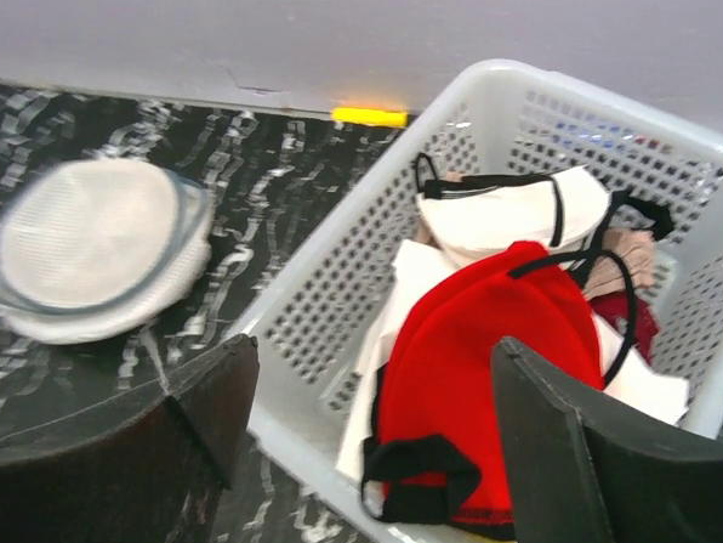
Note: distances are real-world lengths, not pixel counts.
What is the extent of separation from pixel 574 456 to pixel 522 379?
0.030 meters

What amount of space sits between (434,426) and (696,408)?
0.146 m

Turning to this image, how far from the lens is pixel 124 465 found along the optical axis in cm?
7.4

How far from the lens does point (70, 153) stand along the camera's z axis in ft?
1.945

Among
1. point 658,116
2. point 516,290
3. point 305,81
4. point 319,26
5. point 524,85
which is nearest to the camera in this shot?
point 516,290

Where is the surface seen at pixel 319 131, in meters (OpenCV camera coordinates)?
(-0.043, -0.146, 0.561)

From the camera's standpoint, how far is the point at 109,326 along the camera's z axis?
0.435 m

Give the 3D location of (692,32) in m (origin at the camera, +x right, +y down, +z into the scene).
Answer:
(0.270, -0.196, 0.412)

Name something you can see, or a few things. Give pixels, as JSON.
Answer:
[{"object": "red bra", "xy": [490, 340]}]

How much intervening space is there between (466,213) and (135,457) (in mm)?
322

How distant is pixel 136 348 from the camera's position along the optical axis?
460 mm

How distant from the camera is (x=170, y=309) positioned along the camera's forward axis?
475mm

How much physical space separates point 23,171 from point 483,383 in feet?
1.810

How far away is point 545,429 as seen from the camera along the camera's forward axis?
0.287 ft

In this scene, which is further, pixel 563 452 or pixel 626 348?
pixel 626 348

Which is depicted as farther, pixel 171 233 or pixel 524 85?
pixel 171 233

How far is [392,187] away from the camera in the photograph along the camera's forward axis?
393 millimetres

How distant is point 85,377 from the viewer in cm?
45.3
